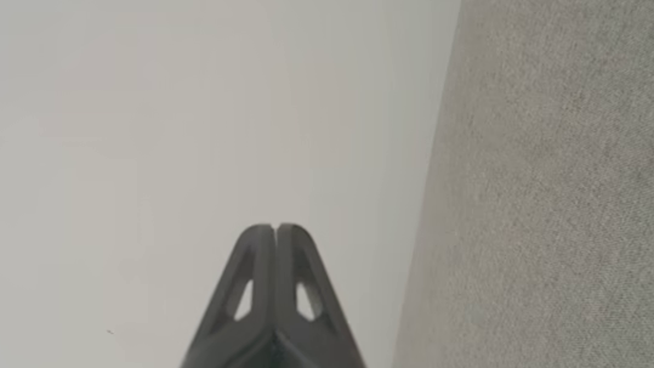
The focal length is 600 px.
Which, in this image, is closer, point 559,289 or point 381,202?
point 559,289

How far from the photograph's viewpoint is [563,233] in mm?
244

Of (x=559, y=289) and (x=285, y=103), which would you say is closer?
(x=559, y=289)

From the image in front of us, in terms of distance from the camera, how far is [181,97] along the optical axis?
54.3 centimetres

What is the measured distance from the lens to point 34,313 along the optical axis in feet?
2.081

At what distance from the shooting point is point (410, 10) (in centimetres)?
54.3

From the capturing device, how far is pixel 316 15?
0.531m

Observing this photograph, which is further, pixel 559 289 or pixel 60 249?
pixel 60 249

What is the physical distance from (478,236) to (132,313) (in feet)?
1.449

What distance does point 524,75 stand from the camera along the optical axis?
0.275m

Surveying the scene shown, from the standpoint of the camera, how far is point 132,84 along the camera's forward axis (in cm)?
53.2

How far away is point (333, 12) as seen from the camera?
1.746ft

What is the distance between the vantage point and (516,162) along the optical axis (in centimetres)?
28.4

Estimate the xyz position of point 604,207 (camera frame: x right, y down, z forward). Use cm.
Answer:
(9.5, 0.8, 21.8)

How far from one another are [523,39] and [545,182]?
6.6 centimetres

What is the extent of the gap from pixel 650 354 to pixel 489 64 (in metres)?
0.165

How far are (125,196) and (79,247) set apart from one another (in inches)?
3.16

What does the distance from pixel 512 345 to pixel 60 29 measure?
0.436 metres

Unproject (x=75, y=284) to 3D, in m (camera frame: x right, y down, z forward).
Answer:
(-0.267, 0.108, 0.623)

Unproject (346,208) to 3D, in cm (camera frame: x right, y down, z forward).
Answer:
(1.8, 2.5, 62.3)

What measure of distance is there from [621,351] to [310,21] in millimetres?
394
